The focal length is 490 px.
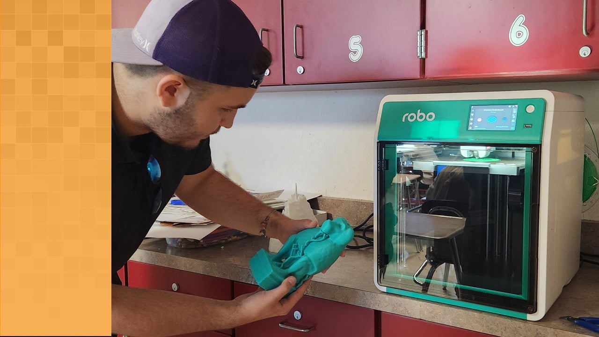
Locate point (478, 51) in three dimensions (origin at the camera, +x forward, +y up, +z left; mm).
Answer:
(1293, 311, -478)

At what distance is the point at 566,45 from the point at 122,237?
1198 mm

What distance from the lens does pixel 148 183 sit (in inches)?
50.2

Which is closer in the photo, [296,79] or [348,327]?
[348,327]

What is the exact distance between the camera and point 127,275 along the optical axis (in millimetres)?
1799

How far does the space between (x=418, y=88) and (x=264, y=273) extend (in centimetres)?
101

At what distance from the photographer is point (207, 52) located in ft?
2.90

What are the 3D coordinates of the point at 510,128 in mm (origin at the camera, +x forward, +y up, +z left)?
(1097, 90, -476)

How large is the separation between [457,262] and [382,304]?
22 cm

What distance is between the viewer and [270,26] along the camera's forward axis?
1.63m

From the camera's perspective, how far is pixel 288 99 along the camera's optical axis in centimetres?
209

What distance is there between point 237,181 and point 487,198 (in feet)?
4.48

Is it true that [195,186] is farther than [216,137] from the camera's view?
No

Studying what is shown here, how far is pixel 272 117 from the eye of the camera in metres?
2.15

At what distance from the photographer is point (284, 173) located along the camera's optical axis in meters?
2.16

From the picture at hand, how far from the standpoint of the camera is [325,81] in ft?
5.11

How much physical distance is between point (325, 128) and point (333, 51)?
54 centimetres

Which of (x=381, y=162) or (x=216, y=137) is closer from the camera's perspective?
(x=381, y=162)

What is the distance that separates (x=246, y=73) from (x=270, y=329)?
33.2 inches

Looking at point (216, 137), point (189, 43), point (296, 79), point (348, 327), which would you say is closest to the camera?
point (189, 43)

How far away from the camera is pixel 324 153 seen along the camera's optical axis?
2.04 m

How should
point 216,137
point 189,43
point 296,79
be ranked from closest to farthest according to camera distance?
1. point 189,43
2. point 296,79
3. point 216,137

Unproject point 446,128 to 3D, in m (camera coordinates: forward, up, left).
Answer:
(1.18, 0.10, -0.36)
